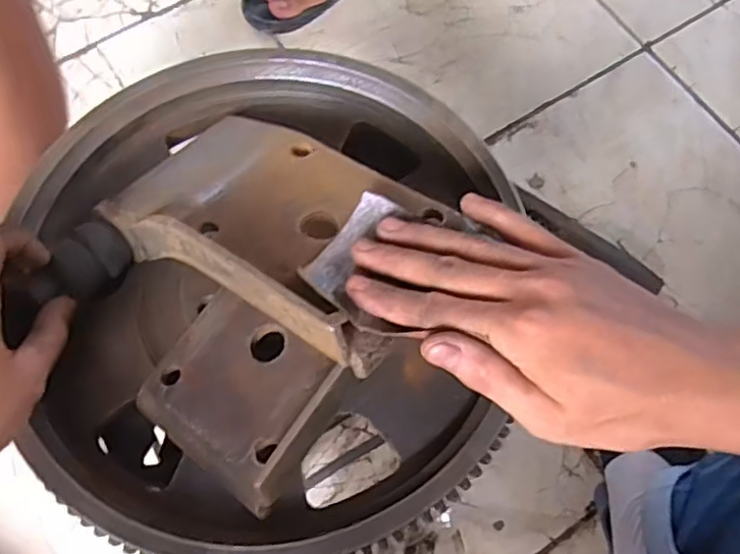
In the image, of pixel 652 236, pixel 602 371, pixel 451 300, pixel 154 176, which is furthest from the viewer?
pixel 652 236

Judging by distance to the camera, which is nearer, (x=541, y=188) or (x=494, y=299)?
(x=494, y=299)

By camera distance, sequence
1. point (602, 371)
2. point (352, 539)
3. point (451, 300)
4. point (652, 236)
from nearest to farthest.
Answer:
point (602, 371)
point (451, 300)
point (352, 539)
point (652, 236)

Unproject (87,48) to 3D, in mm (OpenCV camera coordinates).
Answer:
(-369, -299, 845)

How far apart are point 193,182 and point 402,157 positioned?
0.460 feet

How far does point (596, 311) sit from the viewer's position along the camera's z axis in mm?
271

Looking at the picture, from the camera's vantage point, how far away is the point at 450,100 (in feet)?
2.725

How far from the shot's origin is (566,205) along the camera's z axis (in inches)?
30.79

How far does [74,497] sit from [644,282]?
2.017 ft

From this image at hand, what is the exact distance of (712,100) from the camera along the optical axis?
842mm

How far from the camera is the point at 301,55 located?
1.413 ft

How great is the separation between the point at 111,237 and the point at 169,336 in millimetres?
66

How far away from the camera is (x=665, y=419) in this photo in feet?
0.857

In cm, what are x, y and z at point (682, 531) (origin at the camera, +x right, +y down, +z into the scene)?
(24.0, 19.6, 49.8)

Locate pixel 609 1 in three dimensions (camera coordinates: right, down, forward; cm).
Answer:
(32.5, -37.5, 88.1)

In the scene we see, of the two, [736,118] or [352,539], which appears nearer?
[352,539]

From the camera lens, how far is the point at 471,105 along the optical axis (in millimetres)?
827

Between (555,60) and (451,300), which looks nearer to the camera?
(451,300)

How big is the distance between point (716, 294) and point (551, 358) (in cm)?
58.4

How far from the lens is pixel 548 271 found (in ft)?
0.936

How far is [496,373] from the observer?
0.271m

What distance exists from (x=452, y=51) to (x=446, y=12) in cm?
6.1

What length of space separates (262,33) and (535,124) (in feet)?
1.222
